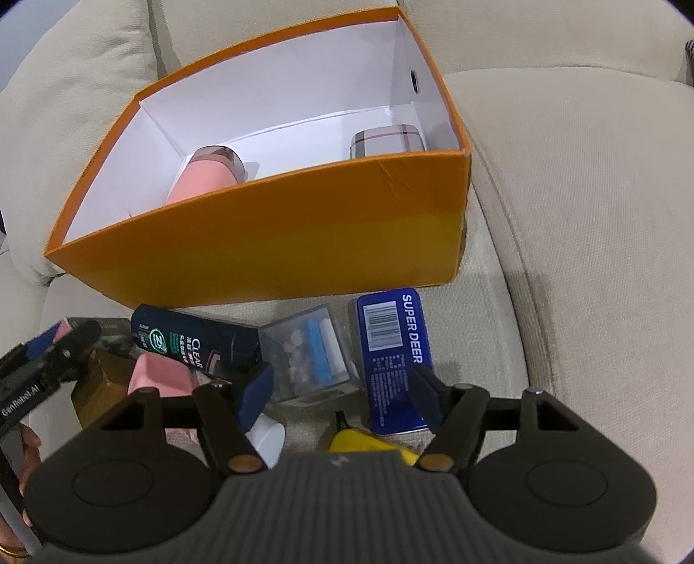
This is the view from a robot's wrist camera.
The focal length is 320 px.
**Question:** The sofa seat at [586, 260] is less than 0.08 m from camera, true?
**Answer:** No.

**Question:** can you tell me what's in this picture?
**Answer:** a black gripper is over a beige couch with an open orange box with a white inside and a bunch of small packages and containers around it.

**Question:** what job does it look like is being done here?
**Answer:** it looks like small items are being moved between the couch and an open container.

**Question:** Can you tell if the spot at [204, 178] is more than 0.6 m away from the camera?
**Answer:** No.

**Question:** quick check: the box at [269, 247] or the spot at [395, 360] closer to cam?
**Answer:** The box.

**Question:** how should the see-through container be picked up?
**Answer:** grip it gently by two opposite sides and keep it level so it doesn't get squashed or spill what's inside.

